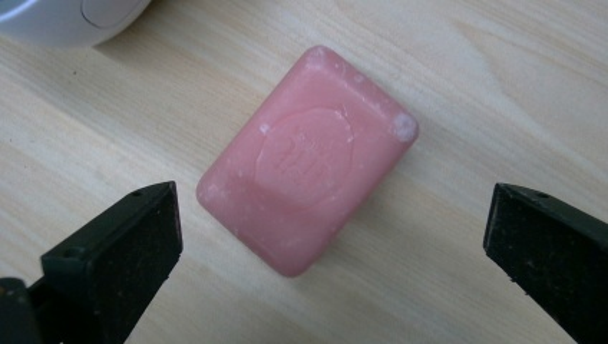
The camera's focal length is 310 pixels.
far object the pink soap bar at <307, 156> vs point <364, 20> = Point <364, 20>.
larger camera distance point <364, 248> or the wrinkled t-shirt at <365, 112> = Not in frame.
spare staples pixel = Not found.
